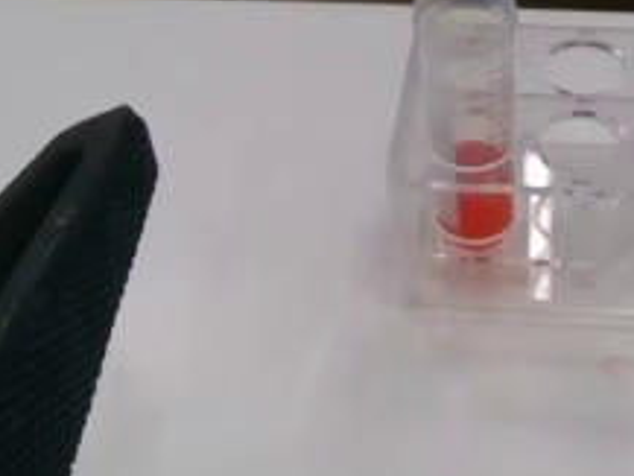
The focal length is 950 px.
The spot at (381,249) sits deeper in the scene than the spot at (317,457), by 0.051 meters.
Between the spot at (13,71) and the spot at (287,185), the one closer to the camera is the spot at (287,185).
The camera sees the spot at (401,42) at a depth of 0.451 meters.
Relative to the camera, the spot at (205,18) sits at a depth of 0.482 meters.
